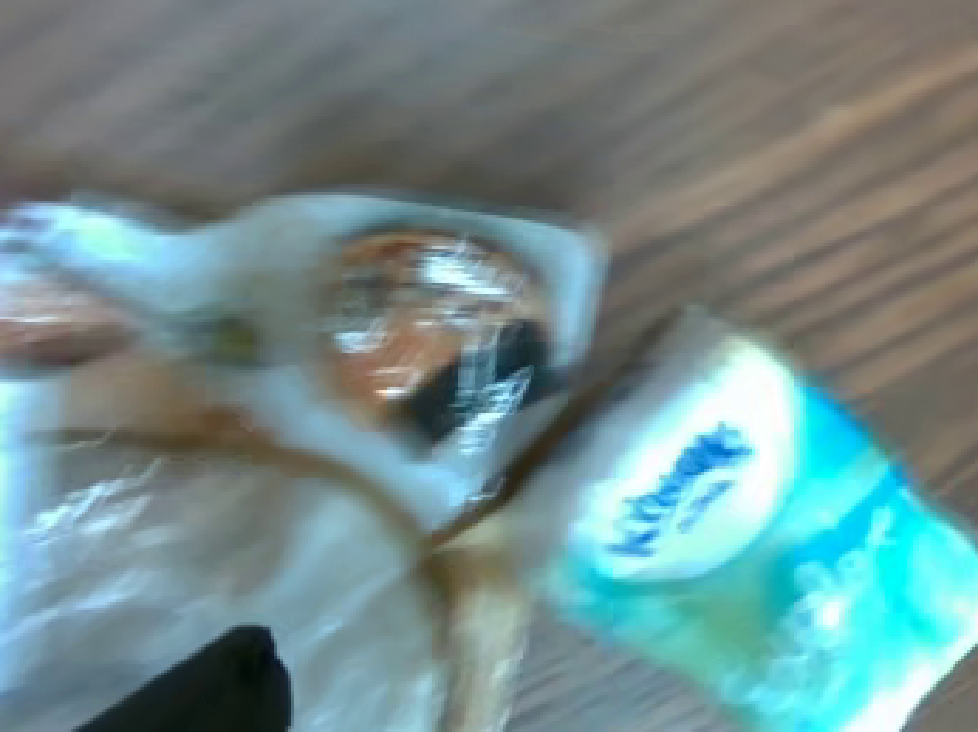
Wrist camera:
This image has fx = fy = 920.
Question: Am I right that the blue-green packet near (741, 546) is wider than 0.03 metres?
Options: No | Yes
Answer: Yes

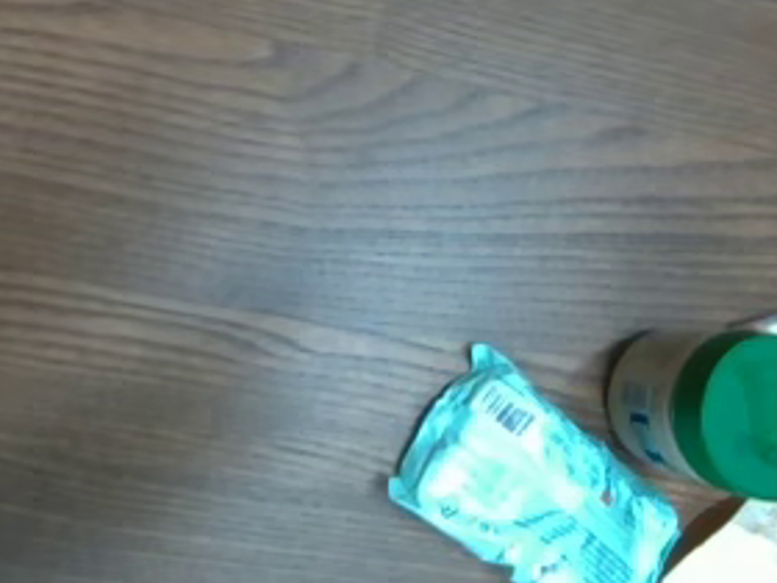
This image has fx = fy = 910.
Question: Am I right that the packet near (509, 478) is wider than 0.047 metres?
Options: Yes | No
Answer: Yes

